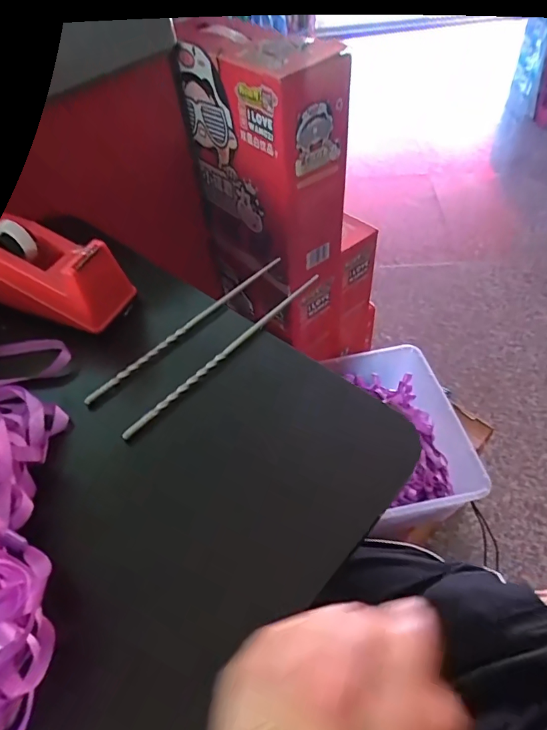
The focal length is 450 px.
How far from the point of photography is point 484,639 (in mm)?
347

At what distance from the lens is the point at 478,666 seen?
336mm

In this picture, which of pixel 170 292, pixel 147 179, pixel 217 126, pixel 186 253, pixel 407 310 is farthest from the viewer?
pixel 407 310

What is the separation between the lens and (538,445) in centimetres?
116.1

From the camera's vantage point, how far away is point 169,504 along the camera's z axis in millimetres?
347

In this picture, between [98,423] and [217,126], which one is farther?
[217,126]

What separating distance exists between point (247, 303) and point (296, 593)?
571 mm

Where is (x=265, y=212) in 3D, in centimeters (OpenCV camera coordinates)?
(-1.1, -20.8, 61.9)

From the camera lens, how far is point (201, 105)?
609 millimetres

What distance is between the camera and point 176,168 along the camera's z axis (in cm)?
71.0

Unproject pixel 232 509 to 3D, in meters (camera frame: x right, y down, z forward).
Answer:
(-0.031, 0.110, 0.344)

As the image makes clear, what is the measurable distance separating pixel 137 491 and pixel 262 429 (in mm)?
107

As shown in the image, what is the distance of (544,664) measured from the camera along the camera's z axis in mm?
322

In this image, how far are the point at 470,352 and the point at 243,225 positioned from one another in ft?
3.217

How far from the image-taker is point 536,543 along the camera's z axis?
3.285 ft

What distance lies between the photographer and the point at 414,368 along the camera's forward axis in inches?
32.95

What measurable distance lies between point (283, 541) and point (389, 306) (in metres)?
1.312

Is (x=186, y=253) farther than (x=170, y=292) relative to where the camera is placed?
Yes

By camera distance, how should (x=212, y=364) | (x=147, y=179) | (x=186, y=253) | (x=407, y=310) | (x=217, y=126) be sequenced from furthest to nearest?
(x=407, y=310) > (x=186, y=253) > (x=147, y=179) > (x=217, y=126) > (x=212, y=364)

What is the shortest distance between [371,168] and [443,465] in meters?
1.725

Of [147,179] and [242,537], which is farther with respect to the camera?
[147,179]

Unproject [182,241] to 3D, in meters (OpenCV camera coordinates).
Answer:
(-0.163, -0.222, 0.812)

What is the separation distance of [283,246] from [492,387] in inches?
36.31
